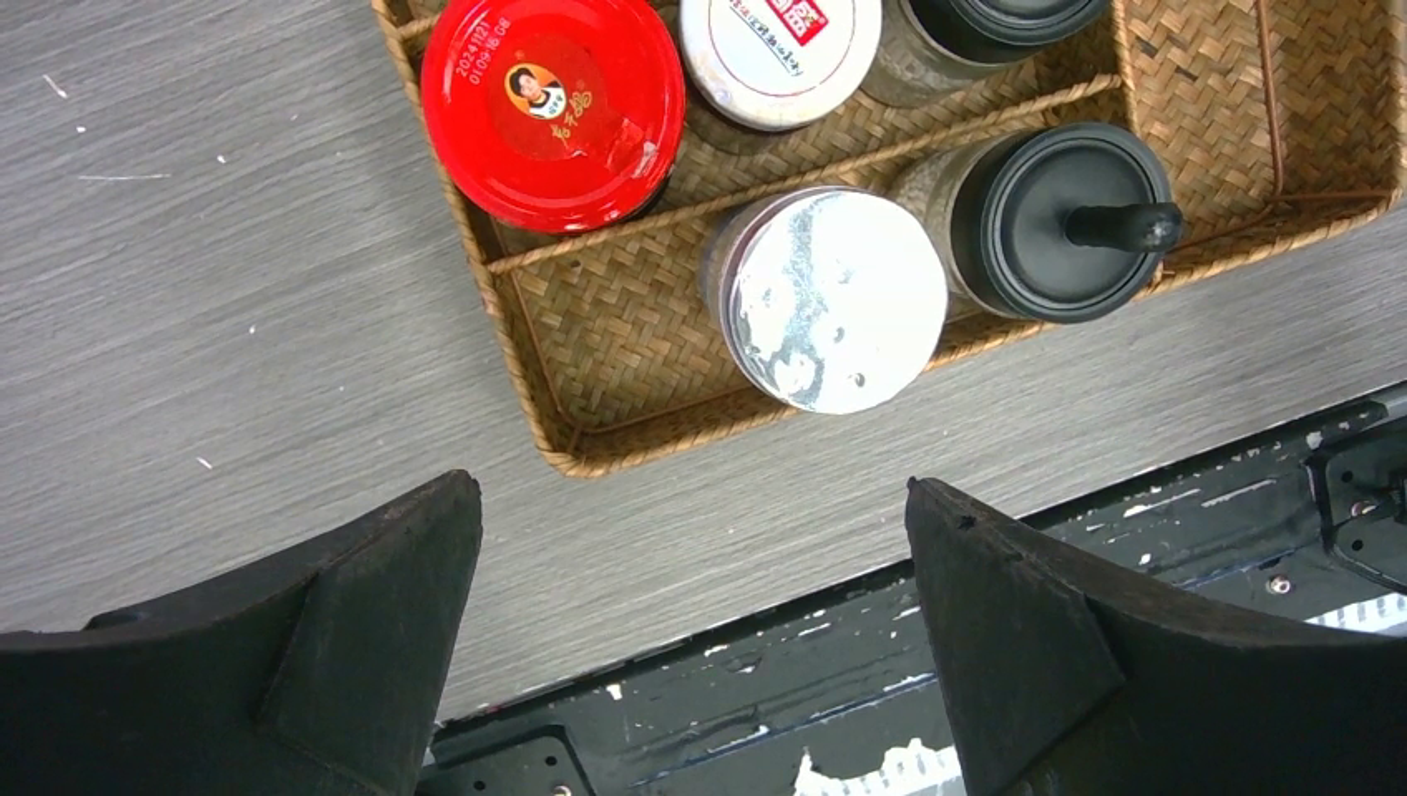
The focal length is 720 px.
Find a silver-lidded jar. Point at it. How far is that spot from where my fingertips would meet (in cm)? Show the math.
Where the fingertips would meet: pixel (691, 488), depth ≈ 14.9 cm
Silver-lidded jar: pixel (823, 286), depth ≈ 17.7 cm
Forward = object depth − fingertip depth = 17.7 − 14.9 = 2.8 cm
Right of the fingertips ≈ 3.2 cm
Down from the fingertips ≈ -4.7 cm
Straight-line distance = √(forward² + right² + down²) = √(2.8² + 3.2² + (-4.7)²) = 6.3 cm
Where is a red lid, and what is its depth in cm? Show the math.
Location: (555, 115)
Opposite edges: (425, 116), (682, 116)
Size in pixels = 682 − 425 = 257 px
Physical size ≈ 6.4 cm
Depth = focal length × physical size ÷ size in pixels = 720 × 6.4 ÷ 257 = 17.9 cm
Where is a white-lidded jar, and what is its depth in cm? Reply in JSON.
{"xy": [778, 53], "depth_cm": 21.4}
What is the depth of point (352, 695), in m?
0.094
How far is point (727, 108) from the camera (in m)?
0.218
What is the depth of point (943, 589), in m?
0.126
